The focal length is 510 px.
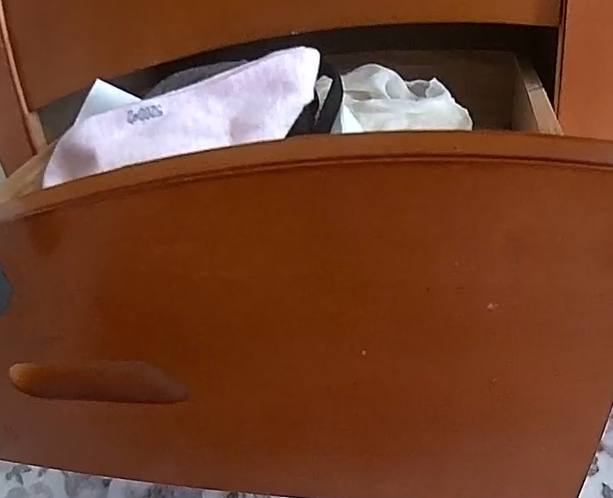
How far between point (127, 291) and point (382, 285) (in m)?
0.079

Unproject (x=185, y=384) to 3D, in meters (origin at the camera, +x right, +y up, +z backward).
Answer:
(-0.044, -0.044, -0.172)

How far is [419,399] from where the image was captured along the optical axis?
148 mm

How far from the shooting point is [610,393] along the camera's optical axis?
12.5cm

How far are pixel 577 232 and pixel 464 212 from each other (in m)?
0.026

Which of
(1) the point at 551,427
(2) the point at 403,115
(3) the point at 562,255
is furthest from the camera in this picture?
(2) the point at 403,115

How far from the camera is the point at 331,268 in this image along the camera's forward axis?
0.129 metres

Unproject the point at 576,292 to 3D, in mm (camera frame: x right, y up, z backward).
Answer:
(66, -9, -112)

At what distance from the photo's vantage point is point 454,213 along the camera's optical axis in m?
0.112

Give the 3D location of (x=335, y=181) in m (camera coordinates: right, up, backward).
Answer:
(0.006, 0.016, -0.116)

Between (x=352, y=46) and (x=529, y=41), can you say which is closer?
(x=529, y=41)

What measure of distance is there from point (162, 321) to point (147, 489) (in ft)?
0.909

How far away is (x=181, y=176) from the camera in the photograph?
126mm

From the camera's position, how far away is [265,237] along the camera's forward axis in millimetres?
129

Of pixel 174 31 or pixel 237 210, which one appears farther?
pixel 174 31

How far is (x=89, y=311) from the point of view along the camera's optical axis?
0.533ft

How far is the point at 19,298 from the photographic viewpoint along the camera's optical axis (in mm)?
169

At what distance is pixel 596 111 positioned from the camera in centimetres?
25.8

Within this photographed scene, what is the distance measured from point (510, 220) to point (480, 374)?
5.1 cm

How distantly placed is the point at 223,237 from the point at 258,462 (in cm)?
10.4

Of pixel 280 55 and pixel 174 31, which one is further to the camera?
pixel 174 31

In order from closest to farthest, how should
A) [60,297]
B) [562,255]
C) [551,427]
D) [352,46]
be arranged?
1. [562,255]
2. [551,427]
3. [60,297]
4. [352,46]
